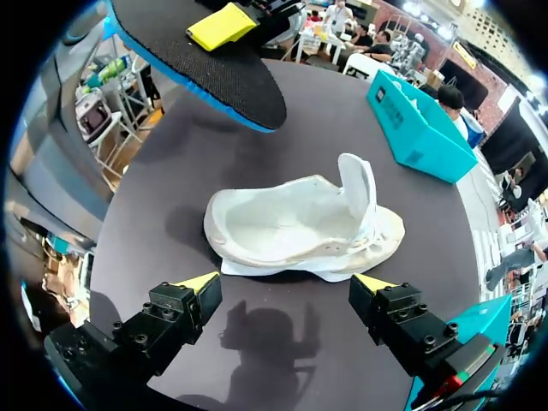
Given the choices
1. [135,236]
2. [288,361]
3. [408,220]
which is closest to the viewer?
[288,361]

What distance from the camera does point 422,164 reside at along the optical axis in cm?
37.7

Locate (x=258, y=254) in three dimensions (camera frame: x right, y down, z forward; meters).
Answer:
(-0.027, 0.042, 0.168)

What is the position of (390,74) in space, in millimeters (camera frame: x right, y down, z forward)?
(383, -501, 440)

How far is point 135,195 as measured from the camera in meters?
0.259

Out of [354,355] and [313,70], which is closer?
[354,355]

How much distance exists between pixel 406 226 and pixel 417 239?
0.040 meters

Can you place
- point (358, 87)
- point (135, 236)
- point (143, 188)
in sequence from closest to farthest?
1. point (135, 236)
2. point (143, 188)
3. point (358, 87)

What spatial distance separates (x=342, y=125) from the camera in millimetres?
420

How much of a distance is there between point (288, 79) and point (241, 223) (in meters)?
0.578

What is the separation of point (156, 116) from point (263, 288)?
219.7cm

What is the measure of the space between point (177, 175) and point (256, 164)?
15.3cm

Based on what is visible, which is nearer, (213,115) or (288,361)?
(288,361)

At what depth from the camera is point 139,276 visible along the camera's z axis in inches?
7.90

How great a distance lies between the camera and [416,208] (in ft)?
1.103

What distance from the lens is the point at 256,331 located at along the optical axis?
20.2cm

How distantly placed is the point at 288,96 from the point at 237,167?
0.309m

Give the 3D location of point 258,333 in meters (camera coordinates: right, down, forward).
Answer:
(-0.038, 0.166, 0.201)

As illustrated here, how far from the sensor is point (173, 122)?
0.359 meters

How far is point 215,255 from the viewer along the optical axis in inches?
9.49

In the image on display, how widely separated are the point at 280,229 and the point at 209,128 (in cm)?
29.8

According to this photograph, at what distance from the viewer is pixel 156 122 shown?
1.390m

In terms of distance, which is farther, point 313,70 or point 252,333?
point 313,70
